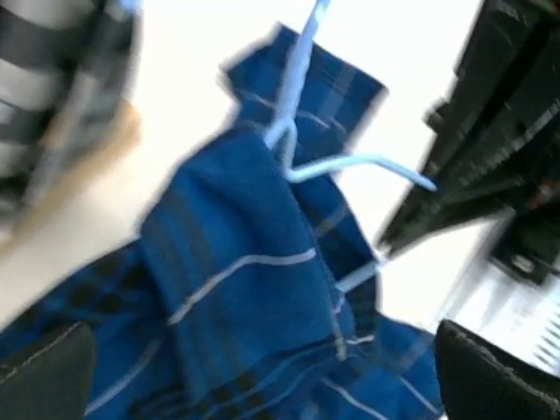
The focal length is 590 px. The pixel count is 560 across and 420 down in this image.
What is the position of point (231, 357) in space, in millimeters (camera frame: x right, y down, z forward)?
(-15, 45, 175)

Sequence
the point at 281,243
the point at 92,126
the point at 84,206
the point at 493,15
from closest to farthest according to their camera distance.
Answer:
the point at 281,243
the point at 493,15
the point at 92,126
the point at 84,206

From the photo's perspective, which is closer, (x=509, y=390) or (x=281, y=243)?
(x=509, y=390)

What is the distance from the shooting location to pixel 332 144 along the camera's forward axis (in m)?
0.613

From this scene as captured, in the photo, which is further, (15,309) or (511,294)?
(511,294)

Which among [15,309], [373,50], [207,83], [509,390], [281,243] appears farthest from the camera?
[373,50]

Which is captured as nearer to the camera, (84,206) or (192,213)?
(192,213)

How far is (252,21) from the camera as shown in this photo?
692 millimetres

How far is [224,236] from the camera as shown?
0.165 m

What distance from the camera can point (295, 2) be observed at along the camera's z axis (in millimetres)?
718

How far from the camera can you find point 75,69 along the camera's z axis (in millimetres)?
354

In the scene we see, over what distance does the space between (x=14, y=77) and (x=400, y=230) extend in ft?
0.749

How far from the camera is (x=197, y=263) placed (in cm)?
16.5

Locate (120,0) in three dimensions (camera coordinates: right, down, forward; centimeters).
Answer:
(-7.4, -9.6, 27.6)

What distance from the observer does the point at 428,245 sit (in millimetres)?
608

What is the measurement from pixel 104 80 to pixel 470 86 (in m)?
0.198

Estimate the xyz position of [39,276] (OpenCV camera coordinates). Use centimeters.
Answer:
(-21.7, 6.0, 51.6)

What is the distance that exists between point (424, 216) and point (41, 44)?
0.712ft

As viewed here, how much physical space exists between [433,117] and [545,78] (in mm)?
81

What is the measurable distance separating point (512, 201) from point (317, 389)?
0.210 m

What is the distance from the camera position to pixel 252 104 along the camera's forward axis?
62.6cm

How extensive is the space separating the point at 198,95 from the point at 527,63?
415 millimetres

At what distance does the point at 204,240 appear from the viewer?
164 mm
